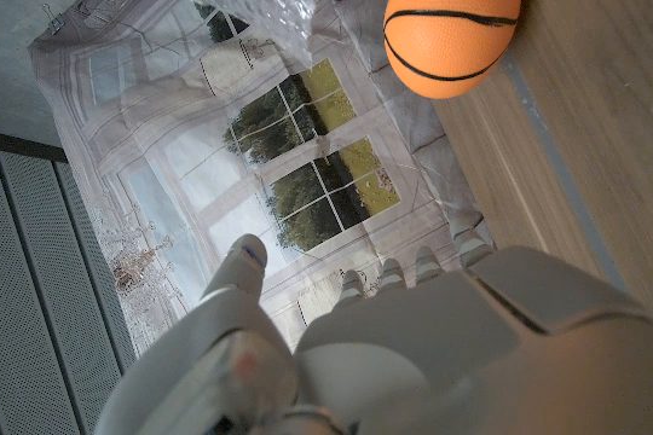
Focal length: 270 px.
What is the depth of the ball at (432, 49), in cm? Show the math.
True size ~ 10.2 cm
Edge pixels: (386, 49), (507, 49)
Size in pixels = 507 - 386 = 121 px
Depth = focal length * true size / size in pixels = 270 * 10.2 / 121 = 22.8 cm
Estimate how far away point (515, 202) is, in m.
0.382
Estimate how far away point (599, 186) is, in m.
0.233
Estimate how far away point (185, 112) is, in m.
0.602
